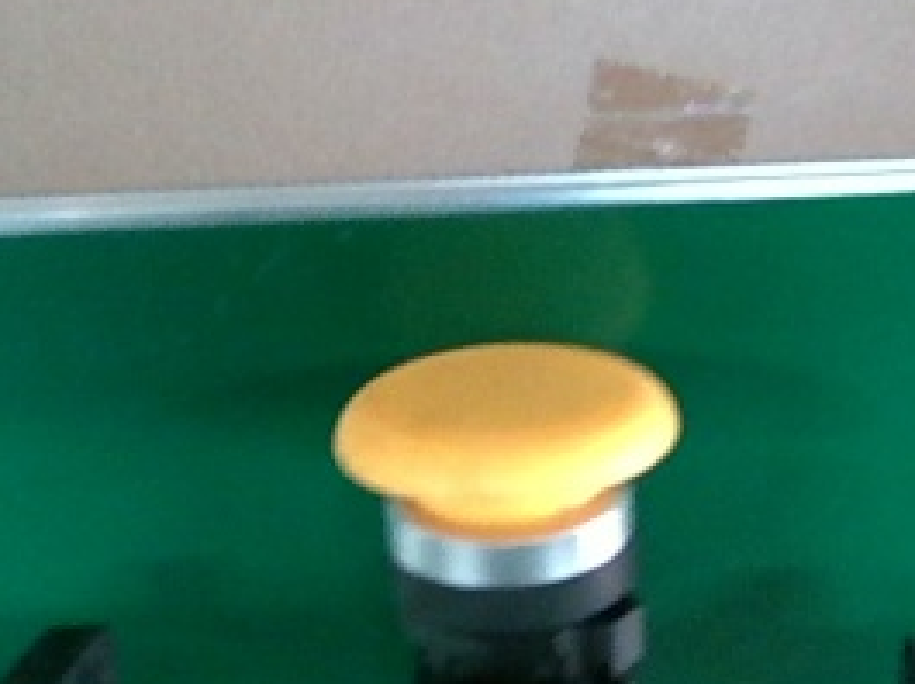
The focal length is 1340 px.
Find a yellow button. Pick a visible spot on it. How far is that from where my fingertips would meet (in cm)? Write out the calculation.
Where the fingertips would meet: pixel (521, 669), depth ≈ 16.4 cm
Yellow button: pixel (498, 437), depth ≈ 14.9 cm
Forward = object depth - fingertip depth = 14.9 - 16.4 = -1.5 cm
Right of the fingertips ≈ -0.2 cm
Down from the fingertips ≈ -3.1 cm
Straight-line distance = sqrt(forward^2 + right^2 + down^2) = sqrt((-1.5)^2 + (-0.2)^2 + (-3.1)^2) = 3.4 cm
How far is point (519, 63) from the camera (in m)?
0.241
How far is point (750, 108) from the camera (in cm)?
24.3
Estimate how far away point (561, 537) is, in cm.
14.8
